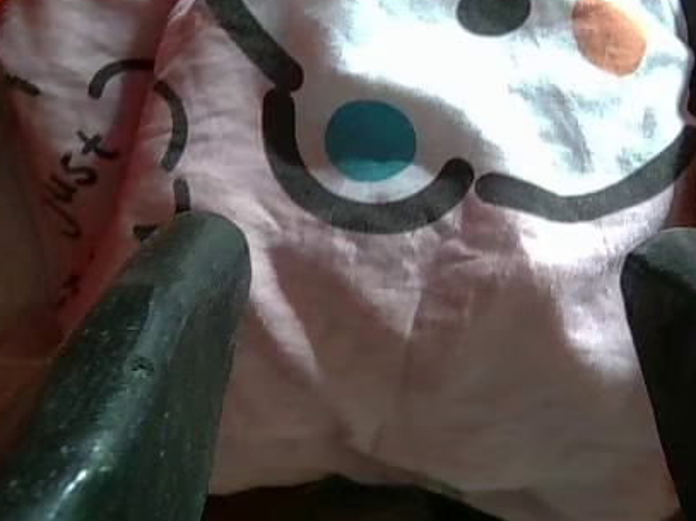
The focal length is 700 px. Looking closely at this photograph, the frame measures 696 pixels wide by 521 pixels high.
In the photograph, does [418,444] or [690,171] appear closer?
[690,171]

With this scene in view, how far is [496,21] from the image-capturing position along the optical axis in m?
0.213

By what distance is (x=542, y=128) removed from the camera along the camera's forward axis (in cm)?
20.9

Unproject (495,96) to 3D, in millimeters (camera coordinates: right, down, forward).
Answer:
(46, -51, 209)

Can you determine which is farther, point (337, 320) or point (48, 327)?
point (48, 327)

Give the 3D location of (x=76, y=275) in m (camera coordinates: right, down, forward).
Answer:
(-0.097, 0.005, 0.253)

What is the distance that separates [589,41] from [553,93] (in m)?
0.023

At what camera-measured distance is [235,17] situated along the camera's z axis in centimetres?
20.9

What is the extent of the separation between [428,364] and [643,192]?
86mm

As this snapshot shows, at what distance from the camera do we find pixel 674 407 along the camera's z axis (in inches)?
3.34

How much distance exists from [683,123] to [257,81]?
0.136 meters

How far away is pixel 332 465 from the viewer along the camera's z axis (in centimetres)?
25.5

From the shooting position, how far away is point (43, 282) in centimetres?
27.0

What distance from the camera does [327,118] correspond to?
0.208 meters

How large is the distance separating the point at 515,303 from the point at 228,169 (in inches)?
3.79

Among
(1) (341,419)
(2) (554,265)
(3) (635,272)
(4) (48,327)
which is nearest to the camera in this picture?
(3) (635,272)

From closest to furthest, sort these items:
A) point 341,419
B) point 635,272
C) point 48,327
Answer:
point 635,272 < point 341,419 < point 48,327

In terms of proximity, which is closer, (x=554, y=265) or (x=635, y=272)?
(x=635, y=272)

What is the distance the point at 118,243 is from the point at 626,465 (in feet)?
0.571

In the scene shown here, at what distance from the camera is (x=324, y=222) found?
0.211 metres

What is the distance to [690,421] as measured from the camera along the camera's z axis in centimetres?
8.0

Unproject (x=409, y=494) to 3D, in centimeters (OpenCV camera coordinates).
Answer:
(2.4, 9.0, 26.9)

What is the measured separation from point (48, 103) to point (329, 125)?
0.104m
